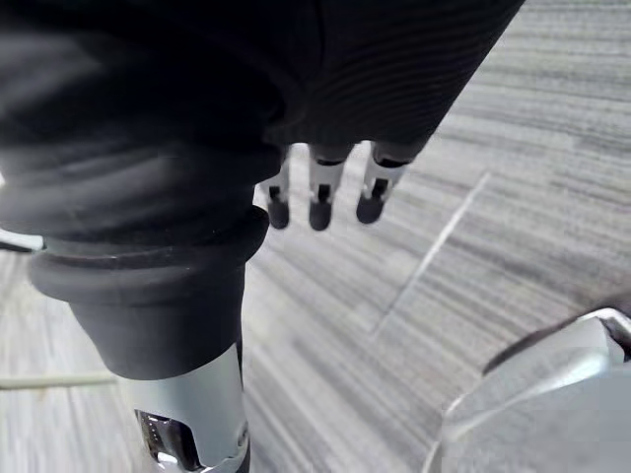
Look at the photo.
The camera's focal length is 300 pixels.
Question: How far is it from the surface at 216,412 over to the surface at 441,377?
Answer: About 445 mm.

Question: How far is it from the surface at 168,387 over to the surface at 371,128?
Answer: About 88 mm.

Question: How far is it from the surface at 604,89 over to the surface at 558,285?
Answer: About 281 mm.

Question: So how far away from us is the surface at 168,387 in this picture?
Answer: About 76 mm.

Question: Which is farther from the spot the photo was taken from, the surface at 604,89 or the surface at 216,412?
Answer: The surface at 604,89.

Question: How far does the surface at 371,128 lie from the point of view of this shot?
Answer: About 83 mm.

Question: Nearer to camera: the surface at 418,432, or the surface at 558,285?
Answer: The surface at 558,285.

